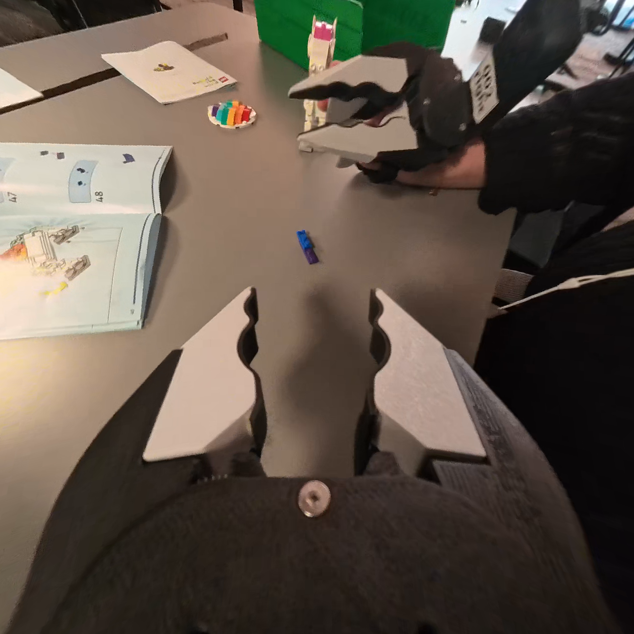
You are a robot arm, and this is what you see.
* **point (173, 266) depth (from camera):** 233 mm
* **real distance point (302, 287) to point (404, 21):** 581 mm
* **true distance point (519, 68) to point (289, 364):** 263 mm
